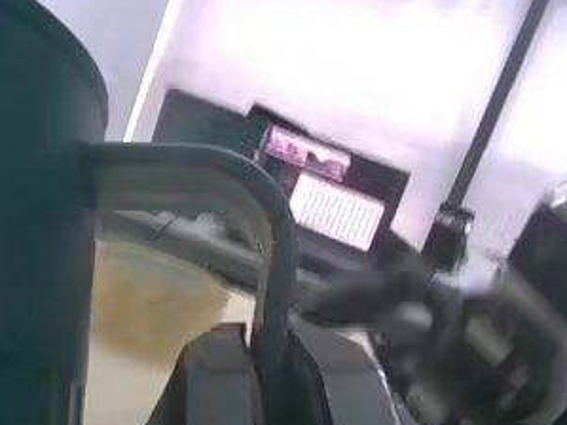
Distance of the spot at [482, 367] from the lens, in m? Answer in a sentence. The spot at [482, 367] sits about 0.303 m away.
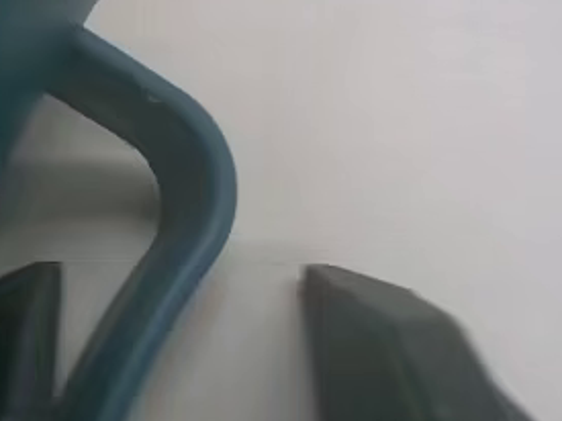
Distance of the spot at [162, 119] from the lens, in m? Answer in a sentence. The spot at [162, 119] sits about 0.089 m away.
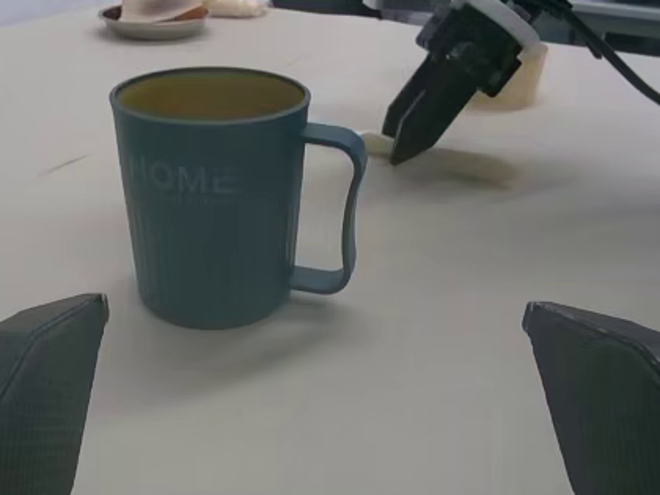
Distance of the spot at [300, 157] from the lens, in m? Answer in a sentence. The spot at [300, 157] sits about 0.247 m away.
